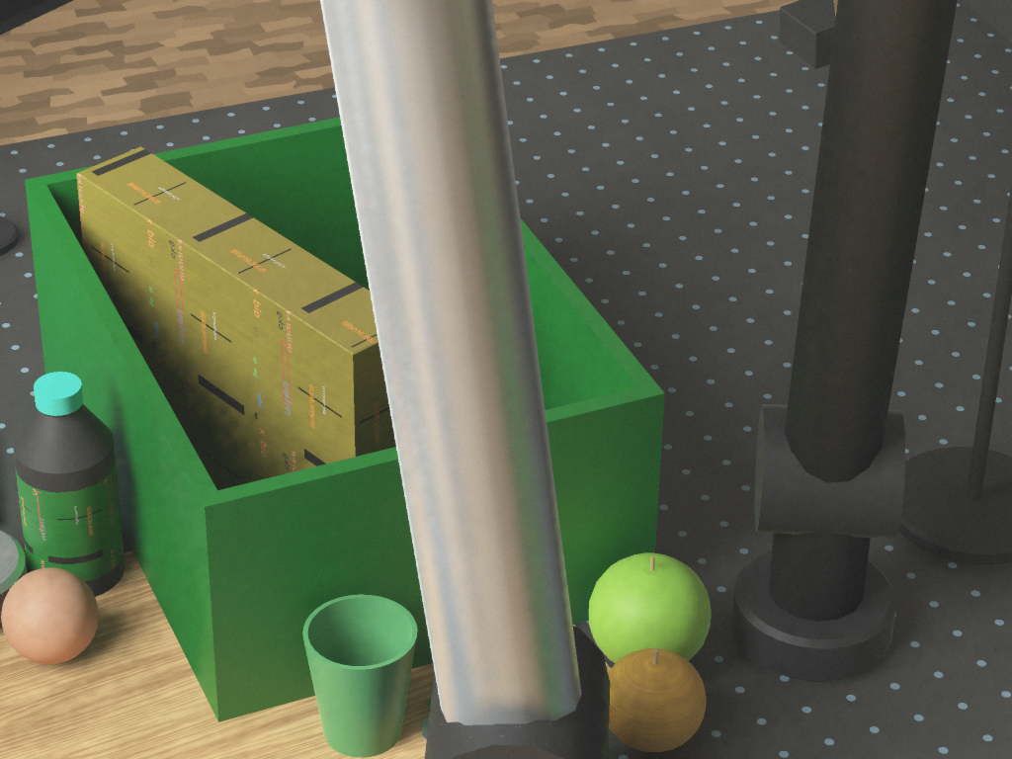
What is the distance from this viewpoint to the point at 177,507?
161.1cm

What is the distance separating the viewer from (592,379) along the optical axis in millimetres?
1716

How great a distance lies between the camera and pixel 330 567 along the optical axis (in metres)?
1.607

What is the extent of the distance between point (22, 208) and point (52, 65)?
191.4 centimetres

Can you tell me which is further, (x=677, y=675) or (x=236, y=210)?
(x=236, y=210)

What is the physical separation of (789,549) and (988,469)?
0.250 meters

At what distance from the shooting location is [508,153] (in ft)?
4.151

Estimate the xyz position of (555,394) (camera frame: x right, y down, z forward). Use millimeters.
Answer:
(34, 10, 1785)

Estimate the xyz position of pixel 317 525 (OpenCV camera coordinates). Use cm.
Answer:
(-11.3, 8.8, 158.4)

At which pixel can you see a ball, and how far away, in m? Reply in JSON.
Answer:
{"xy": [49, 616], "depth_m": 1.642}

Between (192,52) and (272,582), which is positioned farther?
(192,52)

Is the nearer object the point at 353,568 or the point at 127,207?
the point at 353,568

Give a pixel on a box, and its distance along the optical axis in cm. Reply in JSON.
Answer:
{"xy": [235, 323], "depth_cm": 171.5}

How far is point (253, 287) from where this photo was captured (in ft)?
5.522

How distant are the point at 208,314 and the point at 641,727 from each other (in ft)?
1.325

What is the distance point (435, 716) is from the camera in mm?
1475

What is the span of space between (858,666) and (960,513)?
0.177 meters

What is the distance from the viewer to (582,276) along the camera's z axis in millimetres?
2062

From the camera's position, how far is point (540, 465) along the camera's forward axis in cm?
135.6
